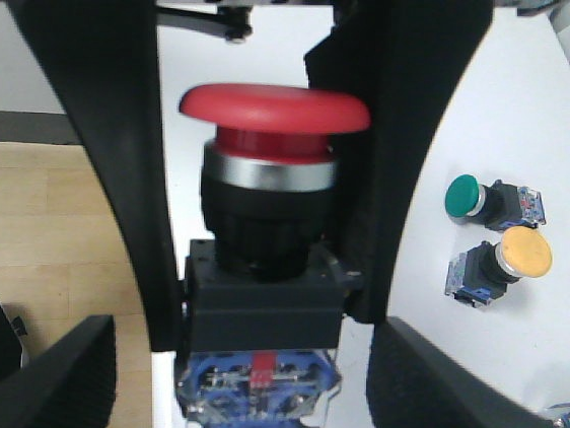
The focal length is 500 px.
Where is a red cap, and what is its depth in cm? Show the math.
Location: (282, 124)
Endpoints: (184, 113), (350, 132)
Span in pixels = √((350 - 184)² + (132 - 113)²) = 167 px
True span ≈ 3.2 cm
Depth = focal length × true span / span in pixels = 500 × 3.2 / 167 = 9.6 cm
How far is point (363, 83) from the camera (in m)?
0.10
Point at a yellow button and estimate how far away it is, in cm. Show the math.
Location: (525, 248)
Endpoints: (526, 227), (526, 275)
Span in pixels = 275 - 227 = 48 px
True span ≈ 3.7 cm
Depth = focal length × true span / span in pixels = 500 × 3.7 / 48 = 38.5 cm
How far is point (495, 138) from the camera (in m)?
0.50
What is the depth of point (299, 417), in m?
0.12
